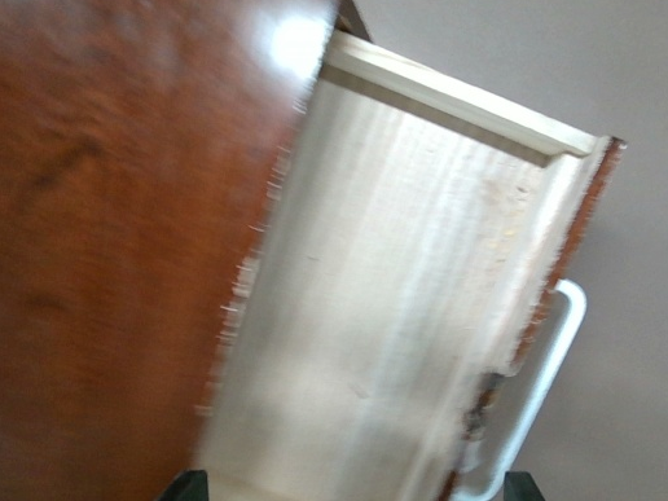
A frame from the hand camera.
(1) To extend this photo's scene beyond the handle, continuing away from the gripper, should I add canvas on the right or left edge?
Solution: Right.
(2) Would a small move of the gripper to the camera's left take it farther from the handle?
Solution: Yes.
